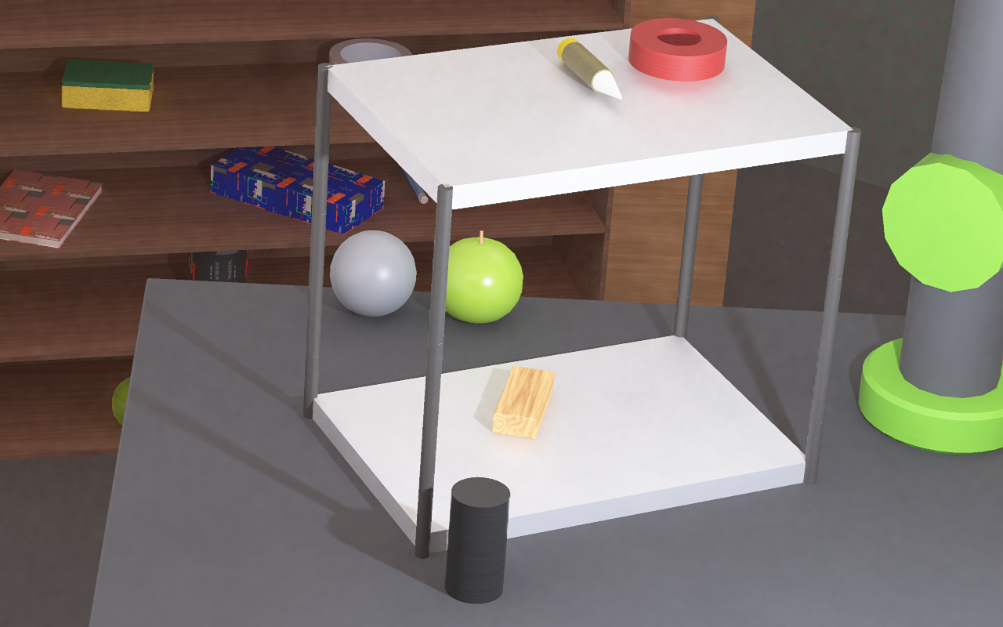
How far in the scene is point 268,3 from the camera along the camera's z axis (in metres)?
3.963

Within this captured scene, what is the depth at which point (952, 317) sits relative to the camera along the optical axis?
93.90 inches

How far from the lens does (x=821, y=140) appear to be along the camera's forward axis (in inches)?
87.62

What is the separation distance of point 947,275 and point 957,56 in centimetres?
16.1

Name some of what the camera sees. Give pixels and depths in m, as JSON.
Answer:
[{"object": "cylinder", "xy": [477, 540], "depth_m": 2.165}, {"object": "ball", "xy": [373, 273], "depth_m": 2.501}]

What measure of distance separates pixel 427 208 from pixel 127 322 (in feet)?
1.318

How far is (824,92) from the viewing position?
4.935 meters

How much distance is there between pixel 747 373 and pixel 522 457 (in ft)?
0.813

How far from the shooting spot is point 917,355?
2416mm

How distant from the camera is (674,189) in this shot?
14.320 ft

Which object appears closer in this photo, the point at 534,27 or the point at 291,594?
the point at 291,594

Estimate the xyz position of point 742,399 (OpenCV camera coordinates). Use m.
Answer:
(0.178, 0.064, 2.429)

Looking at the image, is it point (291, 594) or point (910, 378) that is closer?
point (291, 594)

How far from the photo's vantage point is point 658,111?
2239 mm

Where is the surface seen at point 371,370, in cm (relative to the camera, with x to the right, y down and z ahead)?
(-9.8, 4.3, 246.6)

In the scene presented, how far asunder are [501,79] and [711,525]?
1.130 ft

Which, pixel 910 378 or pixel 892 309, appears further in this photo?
pixel 892 309

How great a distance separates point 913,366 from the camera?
95.38 inches
